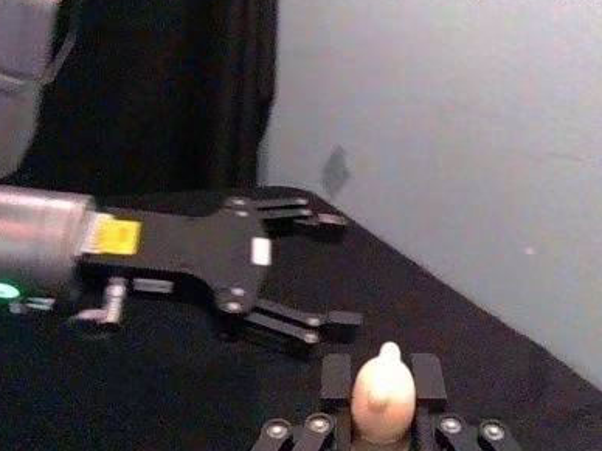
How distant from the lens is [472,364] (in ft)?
1.62

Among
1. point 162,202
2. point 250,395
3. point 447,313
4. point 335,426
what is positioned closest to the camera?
point 335,426

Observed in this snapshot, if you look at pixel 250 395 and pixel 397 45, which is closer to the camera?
pixel 250 395

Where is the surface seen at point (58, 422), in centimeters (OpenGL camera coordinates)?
(-15.0, -12.2, -40.2)

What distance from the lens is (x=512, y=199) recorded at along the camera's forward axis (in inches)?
21.47

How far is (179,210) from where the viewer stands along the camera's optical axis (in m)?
0.79

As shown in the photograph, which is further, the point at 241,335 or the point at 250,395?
the point at 250,395

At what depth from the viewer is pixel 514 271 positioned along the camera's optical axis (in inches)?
21.80

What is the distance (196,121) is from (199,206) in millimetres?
227

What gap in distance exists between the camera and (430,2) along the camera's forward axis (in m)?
0.61

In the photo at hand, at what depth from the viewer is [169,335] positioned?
50.5 centimetres

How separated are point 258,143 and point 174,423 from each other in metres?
0.64

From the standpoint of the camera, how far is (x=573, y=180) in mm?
484

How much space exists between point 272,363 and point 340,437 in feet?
1.14

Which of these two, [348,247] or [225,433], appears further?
[348,247]

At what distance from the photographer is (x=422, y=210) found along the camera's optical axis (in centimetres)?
66.3

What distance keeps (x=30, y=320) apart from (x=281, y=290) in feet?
0.71

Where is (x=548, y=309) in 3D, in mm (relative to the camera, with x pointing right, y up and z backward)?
(216, -73, -523)

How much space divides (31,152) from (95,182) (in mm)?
98

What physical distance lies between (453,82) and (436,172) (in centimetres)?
9.7

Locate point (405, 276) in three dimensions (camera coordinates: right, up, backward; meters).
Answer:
(0.110, -0.053, -0.640)

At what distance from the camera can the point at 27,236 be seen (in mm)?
312

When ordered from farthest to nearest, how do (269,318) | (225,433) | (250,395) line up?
1. (250,395)
2. (225,433)
3. (269,318)
